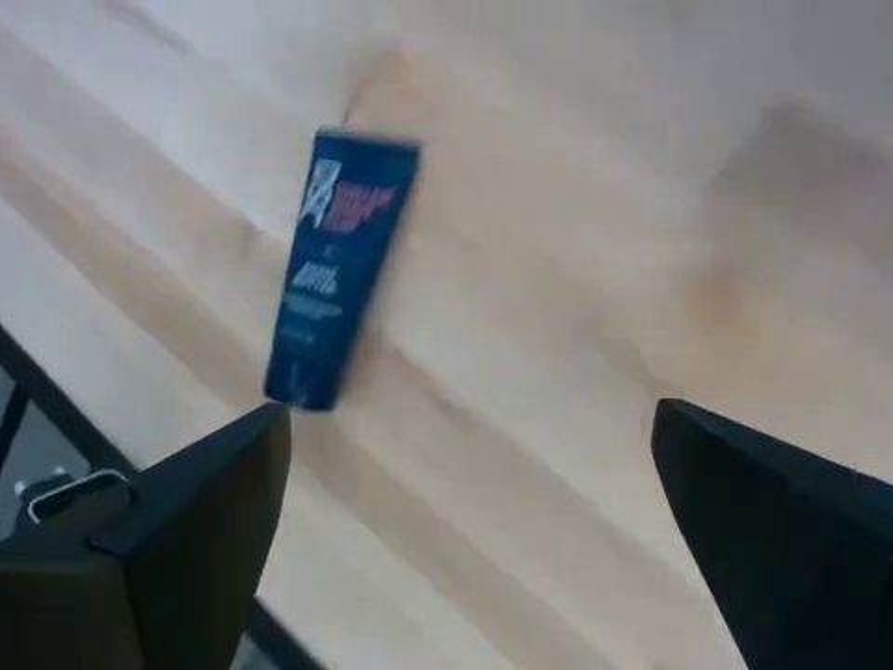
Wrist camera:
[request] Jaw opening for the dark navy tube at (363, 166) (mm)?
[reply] Probably around 32 mm.
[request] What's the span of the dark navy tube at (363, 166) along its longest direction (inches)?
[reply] Probably 4.0 in.
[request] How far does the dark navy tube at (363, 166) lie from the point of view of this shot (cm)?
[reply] About 21.8 cm.
